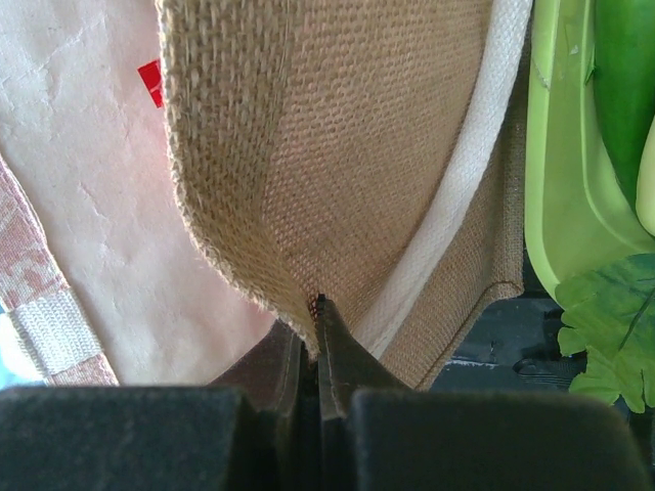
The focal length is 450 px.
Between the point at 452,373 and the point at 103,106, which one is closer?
the point at 103,106

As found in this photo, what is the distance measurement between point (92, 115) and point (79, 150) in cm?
2.0

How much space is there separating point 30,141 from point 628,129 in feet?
0.966

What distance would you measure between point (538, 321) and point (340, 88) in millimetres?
281

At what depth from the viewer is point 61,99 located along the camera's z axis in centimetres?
21.9

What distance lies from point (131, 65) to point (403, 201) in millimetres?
168

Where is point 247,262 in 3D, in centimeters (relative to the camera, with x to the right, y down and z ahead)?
(-1.9, 0.4, 10.2)

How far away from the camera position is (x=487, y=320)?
0.357m

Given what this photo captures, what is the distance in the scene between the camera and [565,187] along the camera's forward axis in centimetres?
22.8

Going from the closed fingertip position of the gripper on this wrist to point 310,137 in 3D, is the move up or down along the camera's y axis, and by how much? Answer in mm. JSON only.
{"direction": "up", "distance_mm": 49}

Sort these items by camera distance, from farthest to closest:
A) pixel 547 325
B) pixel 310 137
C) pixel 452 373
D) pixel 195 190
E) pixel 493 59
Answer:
pixel 452 373 → pixel 547 325 → pixel 493 59 → pixel 310 137 → pixel 195 190

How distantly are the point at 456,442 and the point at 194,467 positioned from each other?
18 millimetres

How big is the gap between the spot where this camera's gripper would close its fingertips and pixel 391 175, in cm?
5.1

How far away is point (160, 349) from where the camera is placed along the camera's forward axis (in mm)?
246

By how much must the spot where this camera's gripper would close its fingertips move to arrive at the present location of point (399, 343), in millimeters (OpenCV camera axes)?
(35, 19, 31)

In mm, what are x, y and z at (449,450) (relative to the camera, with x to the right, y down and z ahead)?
(9, 14, 31)

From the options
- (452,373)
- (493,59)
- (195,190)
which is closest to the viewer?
(195,190)

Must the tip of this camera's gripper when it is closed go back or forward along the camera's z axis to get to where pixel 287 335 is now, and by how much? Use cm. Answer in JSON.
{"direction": "back", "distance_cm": 4.2}

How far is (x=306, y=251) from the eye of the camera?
5.11 inches

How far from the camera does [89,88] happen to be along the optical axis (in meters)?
0.224

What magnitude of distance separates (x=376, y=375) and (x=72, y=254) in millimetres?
203

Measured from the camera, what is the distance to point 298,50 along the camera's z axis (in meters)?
0.104

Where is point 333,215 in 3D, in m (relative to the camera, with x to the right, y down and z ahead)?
(0.002, -0.009, 0.134)

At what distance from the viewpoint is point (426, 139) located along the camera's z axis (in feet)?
0.514

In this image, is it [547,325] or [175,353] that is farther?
[547,325]

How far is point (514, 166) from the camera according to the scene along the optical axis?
227 millimetres

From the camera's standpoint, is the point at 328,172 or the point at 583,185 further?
the point at 583,185
